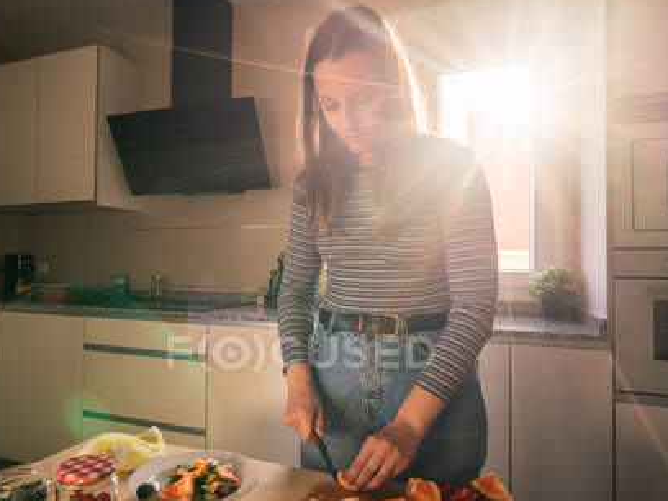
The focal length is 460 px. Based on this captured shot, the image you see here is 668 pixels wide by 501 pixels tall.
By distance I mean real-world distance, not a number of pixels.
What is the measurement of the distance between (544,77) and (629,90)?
77 centimetres

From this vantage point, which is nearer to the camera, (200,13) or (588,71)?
(588,71)

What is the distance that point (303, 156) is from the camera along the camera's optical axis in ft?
3.47

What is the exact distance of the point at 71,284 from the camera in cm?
303

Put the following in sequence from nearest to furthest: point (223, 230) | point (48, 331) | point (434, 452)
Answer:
point (434, 452) < point (48, 331) < point (223, 230)

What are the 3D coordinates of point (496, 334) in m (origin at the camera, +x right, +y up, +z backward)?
(0.58, -0.30, -1.68)

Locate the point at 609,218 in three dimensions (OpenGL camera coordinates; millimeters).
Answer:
(922, 106, -1615)

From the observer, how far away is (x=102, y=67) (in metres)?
2.59

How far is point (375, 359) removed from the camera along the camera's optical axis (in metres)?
0.91

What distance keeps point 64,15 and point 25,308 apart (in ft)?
6.13

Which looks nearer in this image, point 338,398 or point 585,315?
point 338,398

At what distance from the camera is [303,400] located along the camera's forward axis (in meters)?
0.87

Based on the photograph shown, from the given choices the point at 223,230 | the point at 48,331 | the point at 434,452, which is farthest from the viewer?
the point at 223,230

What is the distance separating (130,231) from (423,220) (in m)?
2.50

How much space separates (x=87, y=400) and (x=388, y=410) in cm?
190

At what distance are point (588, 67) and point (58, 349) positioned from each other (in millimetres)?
2774

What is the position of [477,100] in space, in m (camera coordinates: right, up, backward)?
(0.72, 0.76, -2.41)

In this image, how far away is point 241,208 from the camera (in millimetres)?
2662

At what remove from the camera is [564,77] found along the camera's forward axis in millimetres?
2249

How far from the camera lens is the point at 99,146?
258 cm

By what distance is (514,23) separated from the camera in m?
2.34

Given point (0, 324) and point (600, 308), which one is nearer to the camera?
point (600, 308)

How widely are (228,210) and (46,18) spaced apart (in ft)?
5.74
